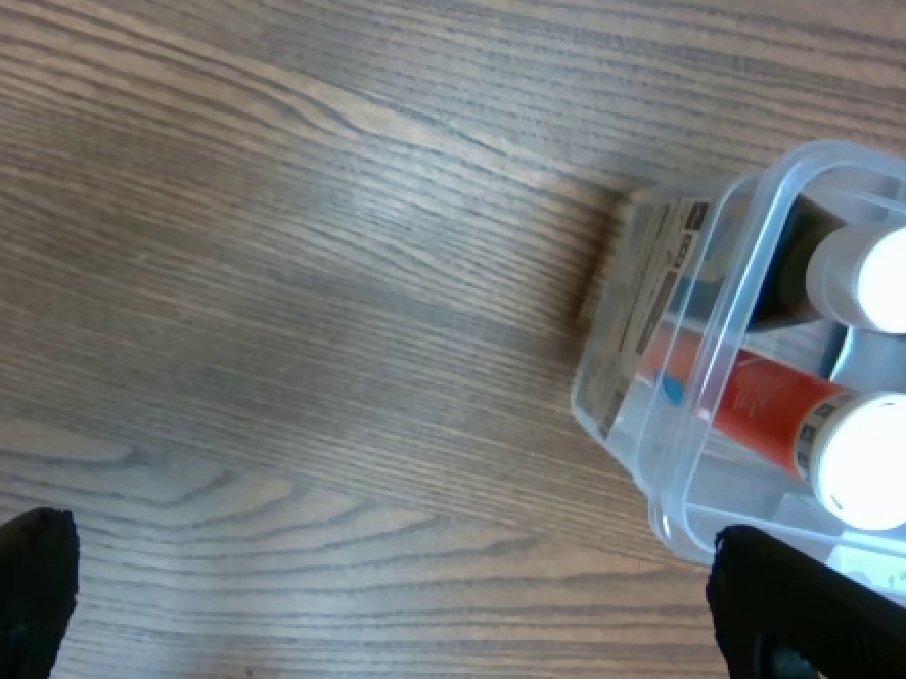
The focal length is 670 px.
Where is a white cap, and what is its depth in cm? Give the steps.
Pixel: (882, 268)
Endpoints: (877, 330), (885, 226)
Apparent span = sqrt((885 - 877)^2 + (330 - 226)^2) = 104 px
Real span ≈ 2.8 cm
Distance = focal length * real span / apparent span = 670 * 2.8 / 104 = 18.0 cm
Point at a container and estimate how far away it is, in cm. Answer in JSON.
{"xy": [700, 238], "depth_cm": 21.4}
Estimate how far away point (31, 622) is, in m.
0.084
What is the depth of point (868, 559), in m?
0.234
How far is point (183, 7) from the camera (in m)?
0.243
